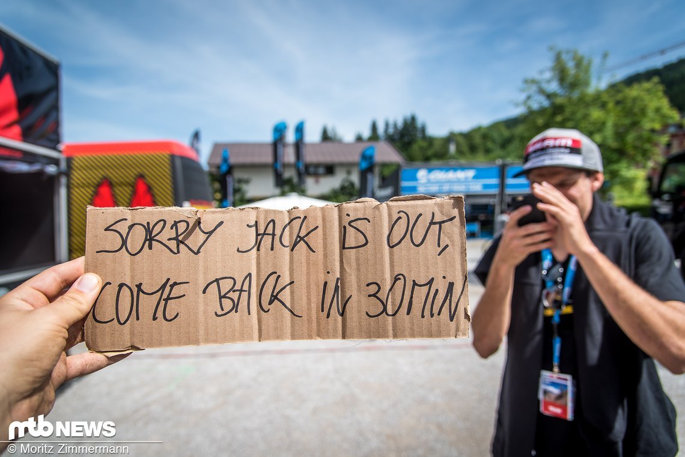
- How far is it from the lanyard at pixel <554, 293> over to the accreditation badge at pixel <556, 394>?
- ~28.7 cm
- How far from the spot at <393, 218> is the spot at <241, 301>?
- ~36.2 cm
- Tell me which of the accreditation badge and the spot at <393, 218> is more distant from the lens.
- the accreditation badge
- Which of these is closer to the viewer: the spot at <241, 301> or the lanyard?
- the spot at <241, 301>
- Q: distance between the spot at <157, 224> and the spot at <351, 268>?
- ~41.4 cm
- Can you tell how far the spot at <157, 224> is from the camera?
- ~86.7 cm
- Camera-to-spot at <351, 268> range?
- ~87.3 cm
